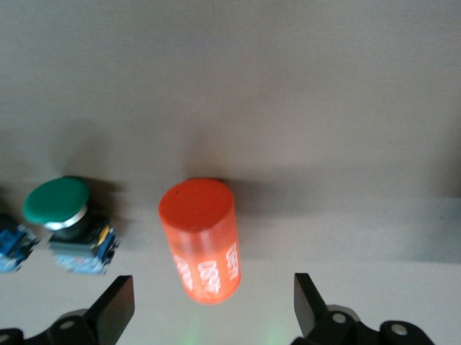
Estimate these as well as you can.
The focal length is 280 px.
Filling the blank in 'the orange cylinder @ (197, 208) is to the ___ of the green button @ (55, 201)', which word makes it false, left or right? Left
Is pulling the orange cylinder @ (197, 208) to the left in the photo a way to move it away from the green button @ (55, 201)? No
